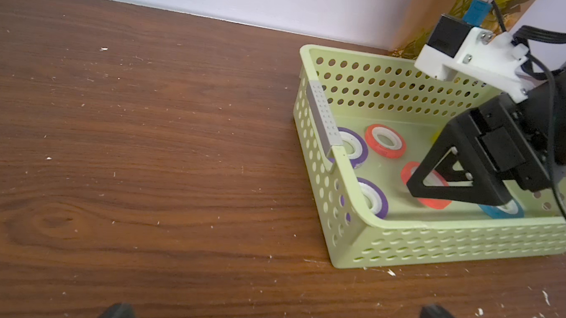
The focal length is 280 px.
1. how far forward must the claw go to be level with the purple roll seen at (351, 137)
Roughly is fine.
25 cm
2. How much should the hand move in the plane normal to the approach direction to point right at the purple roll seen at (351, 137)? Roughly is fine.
9 cm to the right and 6 cm down
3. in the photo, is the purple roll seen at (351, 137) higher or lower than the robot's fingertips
higher
